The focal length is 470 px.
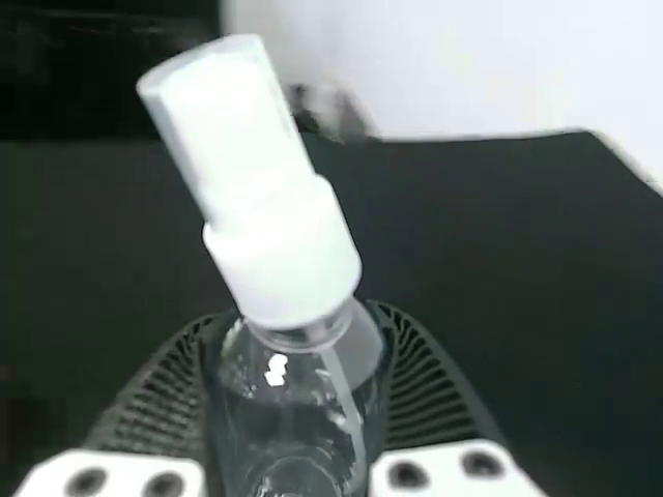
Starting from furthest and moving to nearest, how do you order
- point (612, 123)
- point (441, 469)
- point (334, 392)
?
point (612, 123), point (334, 392), point (441, 469)

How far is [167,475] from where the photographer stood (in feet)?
0.245

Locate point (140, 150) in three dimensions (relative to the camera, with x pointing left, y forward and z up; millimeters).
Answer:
(152, 386, 77)

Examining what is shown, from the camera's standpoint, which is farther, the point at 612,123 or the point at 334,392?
the point at 612,123

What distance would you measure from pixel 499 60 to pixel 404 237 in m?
0.420

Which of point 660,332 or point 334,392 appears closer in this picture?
point 334,392

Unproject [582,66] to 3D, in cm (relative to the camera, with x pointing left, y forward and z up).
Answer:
(-29.5, 54.1, 20.5)

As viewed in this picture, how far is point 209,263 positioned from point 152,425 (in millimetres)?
228

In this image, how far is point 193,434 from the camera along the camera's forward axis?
8.7cm

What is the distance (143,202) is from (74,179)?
6.1 centimetres

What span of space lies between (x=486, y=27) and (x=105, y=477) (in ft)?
2.364

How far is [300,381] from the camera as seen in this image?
0.336ft

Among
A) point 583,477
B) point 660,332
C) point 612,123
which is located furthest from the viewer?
point 612,123

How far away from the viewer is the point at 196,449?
0.084 m

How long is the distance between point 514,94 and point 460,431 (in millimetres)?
645

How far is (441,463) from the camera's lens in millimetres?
77

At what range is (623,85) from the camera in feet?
1.660

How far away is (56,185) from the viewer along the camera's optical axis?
35.1 centimetres

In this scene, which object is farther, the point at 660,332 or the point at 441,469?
the point at 660,332

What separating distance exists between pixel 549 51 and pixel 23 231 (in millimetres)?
586

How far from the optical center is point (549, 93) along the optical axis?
589 mm

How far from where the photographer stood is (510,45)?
2.056ft

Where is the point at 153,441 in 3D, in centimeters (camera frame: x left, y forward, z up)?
(3.0, 8.4, -3.5)
